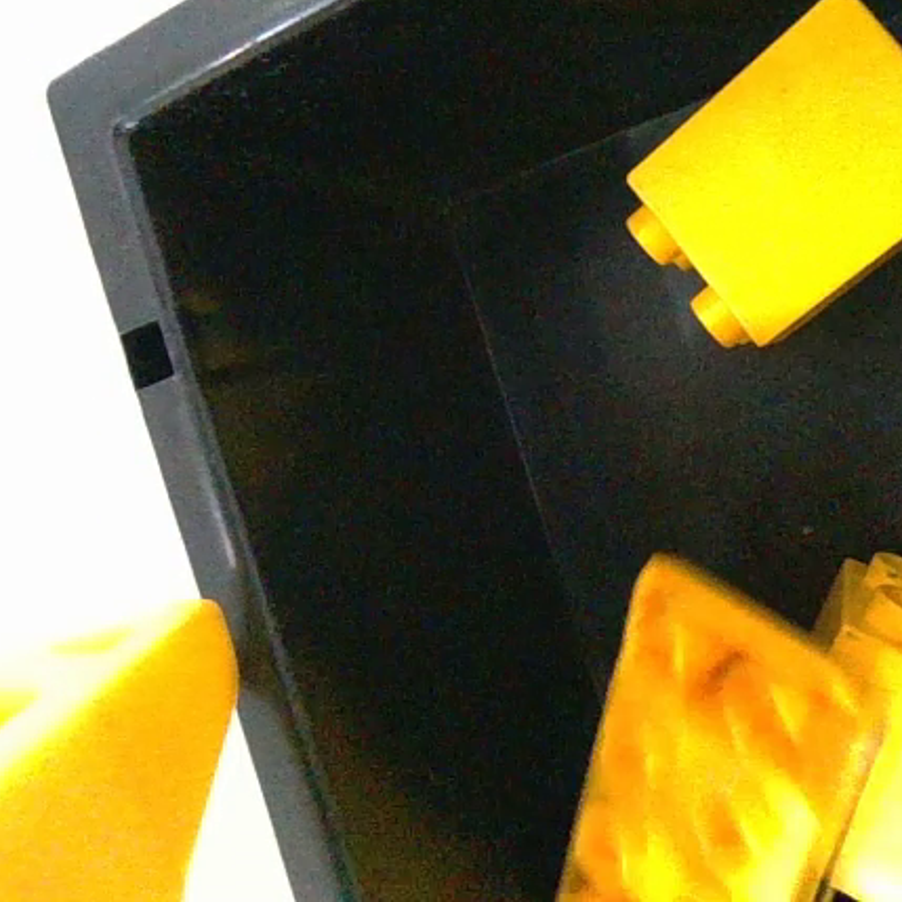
L/R of the blurred yellow studded brick w.r.t. gripper:
right
Cam view up-or-down from the gripper's centerline for the blurred yellow studded brick:
down
